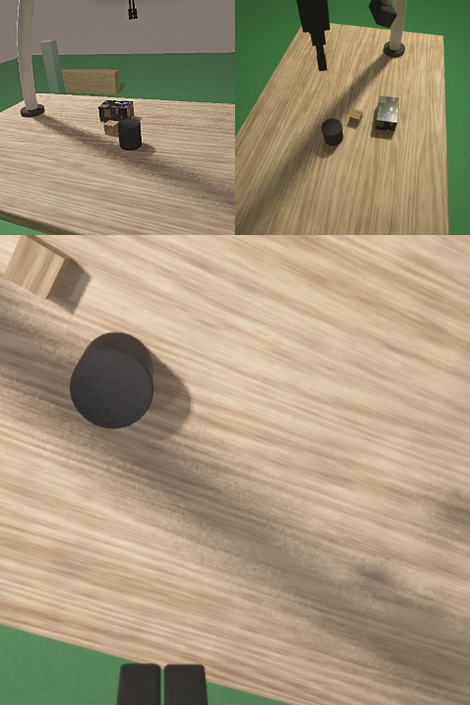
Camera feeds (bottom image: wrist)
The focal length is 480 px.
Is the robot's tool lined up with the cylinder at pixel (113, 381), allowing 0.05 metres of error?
yes
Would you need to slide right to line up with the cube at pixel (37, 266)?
no
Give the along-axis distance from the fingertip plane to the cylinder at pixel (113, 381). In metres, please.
around 0.261 metres
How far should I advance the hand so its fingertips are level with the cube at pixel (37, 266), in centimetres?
around 29.0 centimetres
